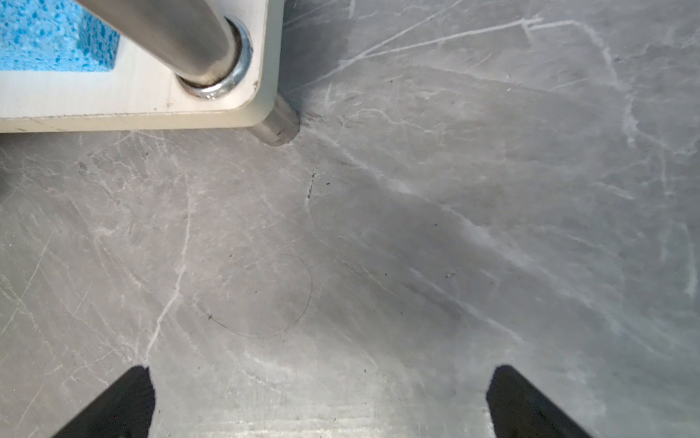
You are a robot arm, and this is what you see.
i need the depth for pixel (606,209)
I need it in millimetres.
155 mm.
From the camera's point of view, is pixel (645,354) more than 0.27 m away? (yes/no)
No.
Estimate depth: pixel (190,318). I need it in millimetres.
180 mm.
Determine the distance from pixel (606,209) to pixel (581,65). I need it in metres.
0.062 m.
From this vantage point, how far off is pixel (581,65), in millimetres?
160 mm.
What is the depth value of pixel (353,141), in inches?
6.8 in.
